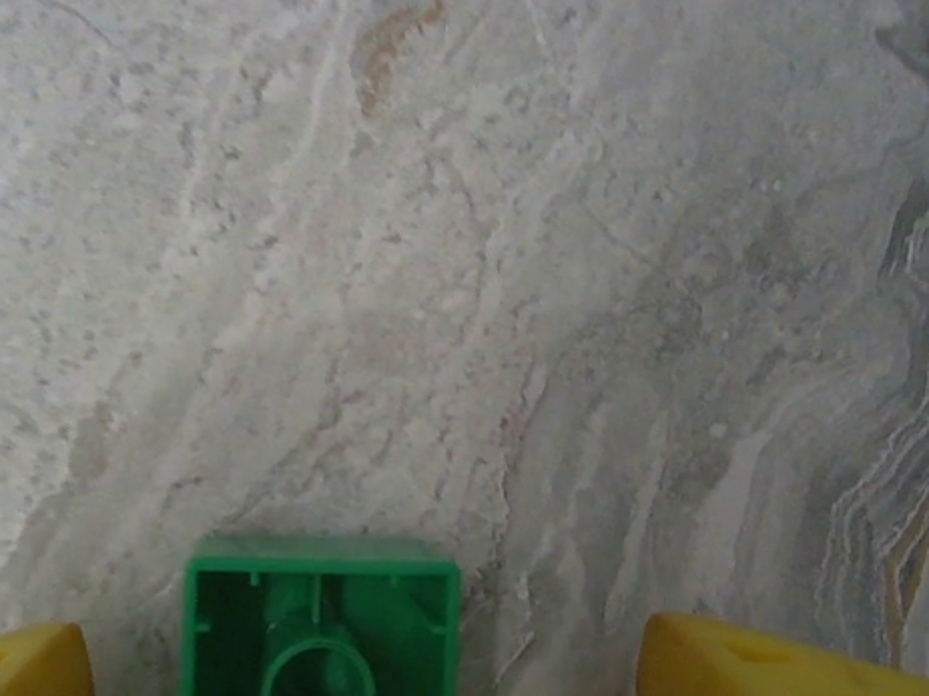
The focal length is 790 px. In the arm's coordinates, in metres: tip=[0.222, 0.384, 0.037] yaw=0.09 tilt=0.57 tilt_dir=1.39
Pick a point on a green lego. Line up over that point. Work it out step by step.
Green lego: pixel (322, 640)
Spot straight below the gripper: (365, 656)
Error right in the picture: about -0.006 m
Error up in the picture: about 0.003 m
Picture right, in the arm's axes = (cos(yaw), sin(yaw)) = (cos(0.09), sin(0.09)) = (0.996, 0.090)
Picture up, in the arm's axes = (-sin(yaw), cos(yaw)) = (-0.090, 0.996)
Move = error right * picture right + error up * picture up = -0.006 * (0.996, 0.090) + 0.003 * (-0.090, 0.996) = (-0.006, 0.002) m
Goal = tip + move = (0.222, 0.384) + (-0.006, 0.002) = (0.216, 0.386) m
Distance to move = sqrt((-0.006)^2 + 0.002^2) = 0.006 m
Lined up before moving (within 0.02 m)? 0.006 < 0.02, so yes
